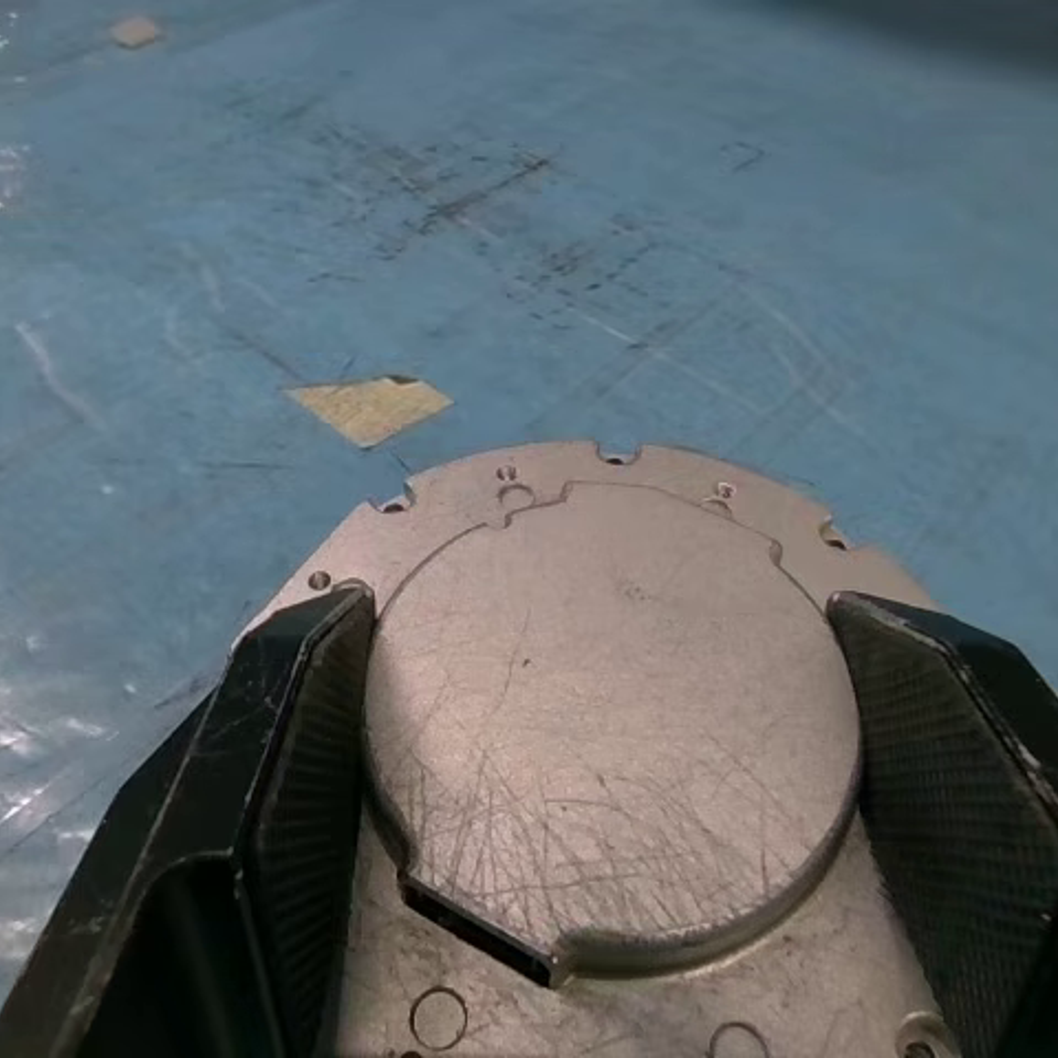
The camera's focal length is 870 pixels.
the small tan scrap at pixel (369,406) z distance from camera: 19.1 cm
